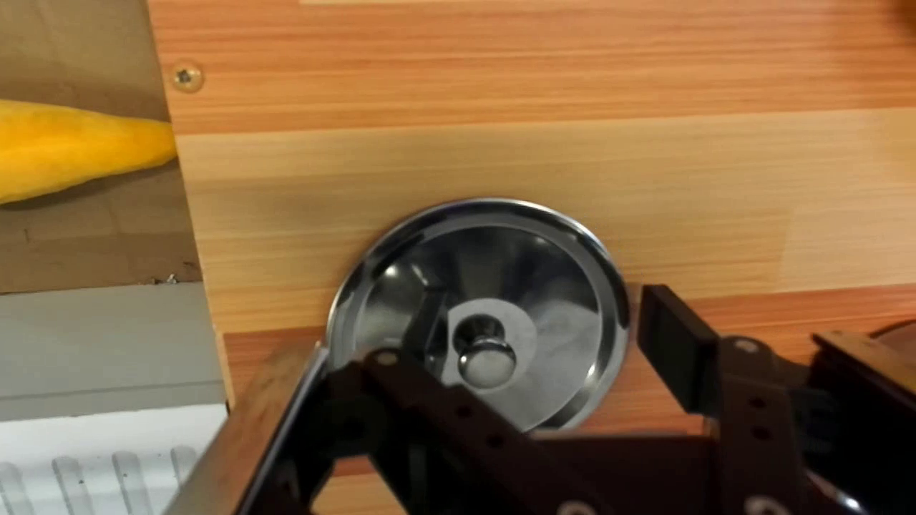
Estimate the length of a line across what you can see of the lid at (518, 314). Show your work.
True size ≈ 9.4 cm
Edges: (356, 262), (625, 348)
Apparent size = √((625 - 356)² + (348 - 262)²) = 282 px
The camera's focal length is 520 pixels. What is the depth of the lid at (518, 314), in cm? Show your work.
Depth = focal length × true size / apparent size = 520 × 9.4 / 282 = 17.3 cm
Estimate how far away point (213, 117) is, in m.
0.144
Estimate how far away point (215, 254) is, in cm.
15.8
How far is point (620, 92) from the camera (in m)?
0.153
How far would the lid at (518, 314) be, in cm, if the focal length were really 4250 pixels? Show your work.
Depth = focal length × true size / apparent size = 4250 × 9.4 / 282 = 141.7 cm
